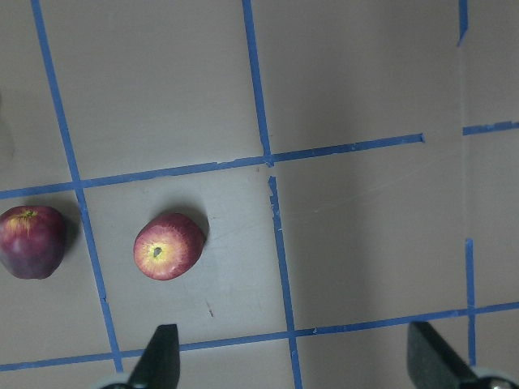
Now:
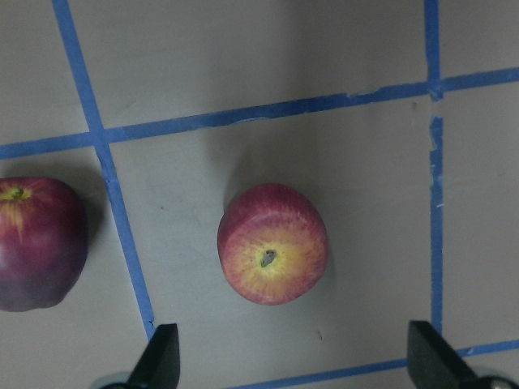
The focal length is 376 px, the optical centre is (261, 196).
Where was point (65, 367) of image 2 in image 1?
[50, 327]
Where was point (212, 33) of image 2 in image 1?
[139, 130]
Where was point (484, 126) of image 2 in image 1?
[300, 181]
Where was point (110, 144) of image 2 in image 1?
[83, 189]
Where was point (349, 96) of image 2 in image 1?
[218, 163]
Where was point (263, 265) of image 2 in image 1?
[154, 255]
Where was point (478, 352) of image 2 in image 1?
[320, 332]
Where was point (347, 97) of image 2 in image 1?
[217, 164]
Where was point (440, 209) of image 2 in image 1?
[281, 232]
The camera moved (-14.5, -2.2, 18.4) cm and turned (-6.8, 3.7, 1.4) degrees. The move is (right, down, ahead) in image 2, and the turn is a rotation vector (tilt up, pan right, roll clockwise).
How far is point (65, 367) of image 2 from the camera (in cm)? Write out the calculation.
Same point in image 1: (50, 327)
Lens distortion: small
Without the rotation = (50, 327) rotated by (6.8, -3.7, -1.4) degrees = (28, 288)
Parallax in y = 288 − 367 = -79 px
Pixels from centre = 288 − 196 = 92 px
Depth = (focal length × move down − pixels from centre × move ahead) / parallax = (376 × (-2.2) − 92 × 18.4) / (-79) = (-827.2 − 1692.8) / (-79) = -2520 / (-79) = 31.9 cm
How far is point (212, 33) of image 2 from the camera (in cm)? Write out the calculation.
Same point in image 1: (139, 130)
Lens distortion: small
Without the rotation = (139, 130) rotated by (6.8, -3.7, -1.4) degrees = (105, 84)
Parallax in x = 105 − 212 = -107 px
Pixels from centre = 105 − 261 = -156 px
Depth = (focal length × move right − pixels from centre × move ahead) / parallax = (376 × (-14.5) − (-156) × 18.4) / (-107) = (-5452 − (-2870.4)) / (-107) = -2581.6 / (-107) = 24.1 cm
